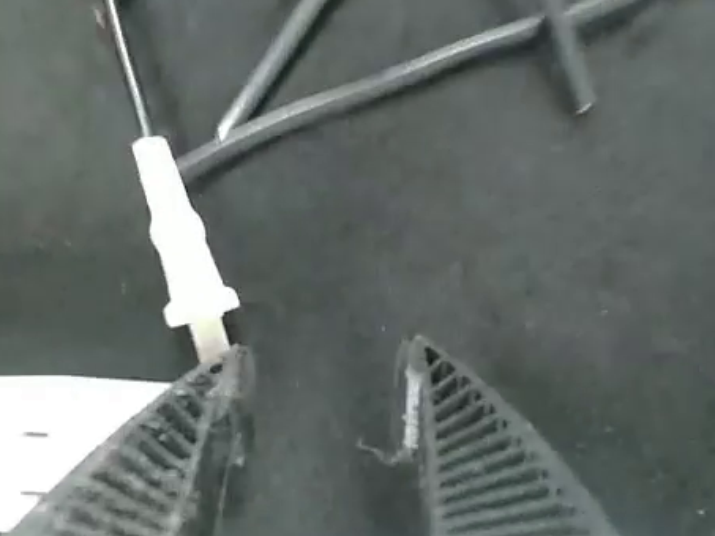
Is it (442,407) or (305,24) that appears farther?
(305,24)

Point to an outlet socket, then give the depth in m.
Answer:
(14, 453), 0.152 m

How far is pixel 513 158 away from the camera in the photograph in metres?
0.166

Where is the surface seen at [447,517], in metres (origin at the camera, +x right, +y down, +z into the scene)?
(0.011, 0.031, 0.090)

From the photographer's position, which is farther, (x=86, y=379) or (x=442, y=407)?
(x=86, y=379)

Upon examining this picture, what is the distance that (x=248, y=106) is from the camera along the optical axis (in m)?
0.159

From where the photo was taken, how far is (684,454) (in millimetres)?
171

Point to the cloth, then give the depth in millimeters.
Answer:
(640, 224), 169 millimeters

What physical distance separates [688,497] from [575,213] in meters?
0.071

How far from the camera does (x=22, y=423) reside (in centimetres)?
15.3

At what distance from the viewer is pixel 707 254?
0.171 meters

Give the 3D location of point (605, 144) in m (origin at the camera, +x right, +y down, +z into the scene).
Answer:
(0.056, -0.028, 0.168)

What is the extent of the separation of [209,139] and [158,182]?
1.5 centimetres

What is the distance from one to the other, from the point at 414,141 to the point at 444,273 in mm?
31

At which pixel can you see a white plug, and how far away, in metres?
(183, 248), 0.157 metres

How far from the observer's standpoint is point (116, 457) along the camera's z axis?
9.8 centimetres

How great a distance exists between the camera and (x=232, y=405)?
11.6 cm

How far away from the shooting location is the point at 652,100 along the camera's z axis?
16.9cm

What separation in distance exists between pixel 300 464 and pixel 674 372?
0.291 ft
